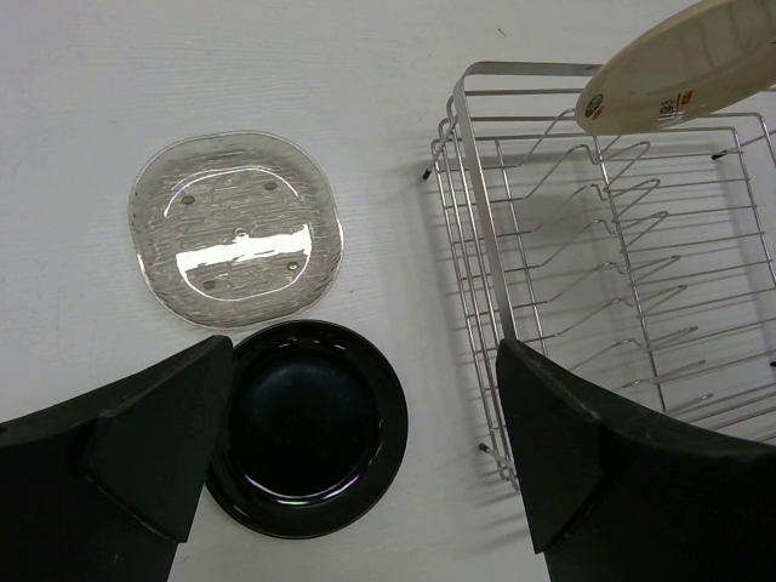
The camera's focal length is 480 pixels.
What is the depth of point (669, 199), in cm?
49.8
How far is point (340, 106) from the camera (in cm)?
40.3
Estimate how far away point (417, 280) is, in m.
0.398
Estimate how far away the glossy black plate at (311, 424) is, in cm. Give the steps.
True size ≈ 15.1 cm
Edge pixels: (289, 539), (337, 325)
Size in pixels = √((337 - 289)² + (539 - 325)²) = 219 px
Depth = focal length · true size / size in pixels = 480 · 15.1 / 219 = 33.1 cm
